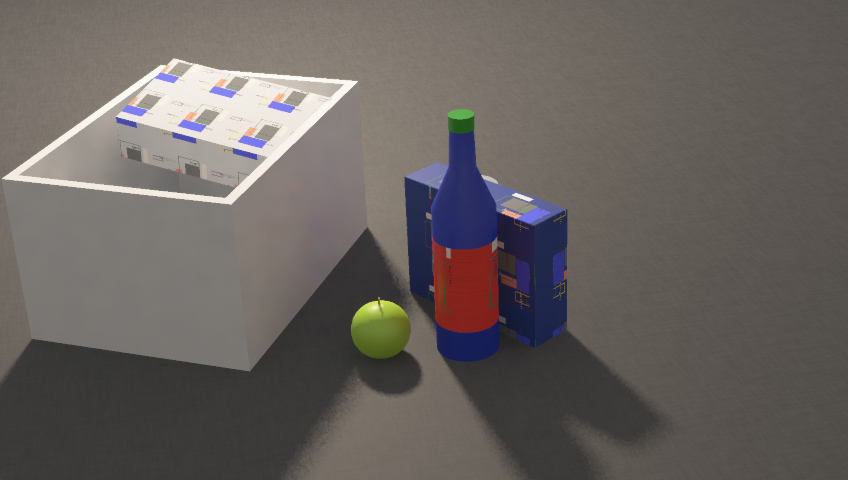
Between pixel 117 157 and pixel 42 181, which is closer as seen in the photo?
pixel 42 181

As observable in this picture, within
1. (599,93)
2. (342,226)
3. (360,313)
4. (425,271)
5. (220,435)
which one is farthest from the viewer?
(599,93)

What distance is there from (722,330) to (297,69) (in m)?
1.157

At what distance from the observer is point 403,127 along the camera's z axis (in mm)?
2376

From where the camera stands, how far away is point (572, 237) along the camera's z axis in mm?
1992

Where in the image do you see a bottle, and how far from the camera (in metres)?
(465, 252), 1.646 metres

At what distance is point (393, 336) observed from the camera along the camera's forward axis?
169.1 centimetres

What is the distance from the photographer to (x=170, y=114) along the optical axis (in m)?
1.851

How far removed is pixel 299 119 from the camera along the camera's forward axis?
1854mm

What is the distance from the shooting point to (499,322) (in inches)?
69.43

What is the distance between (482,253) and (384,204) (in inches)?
18.97

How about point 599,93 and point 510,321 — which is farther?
point 599,93

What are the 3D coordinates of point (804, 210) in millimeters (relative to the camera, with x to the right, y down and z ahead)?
(539, -42, 2038)

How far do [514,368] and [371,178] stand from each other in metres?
0.591

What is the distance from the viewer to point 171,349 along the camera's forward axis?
1.737 meters

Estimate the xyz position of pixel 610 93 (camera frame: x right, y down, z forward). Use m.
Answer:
(0.321, -0.252, 2.475)

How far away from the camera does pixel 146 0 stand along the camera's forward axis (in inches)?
120.99

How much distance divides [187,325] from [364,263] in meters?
0.318
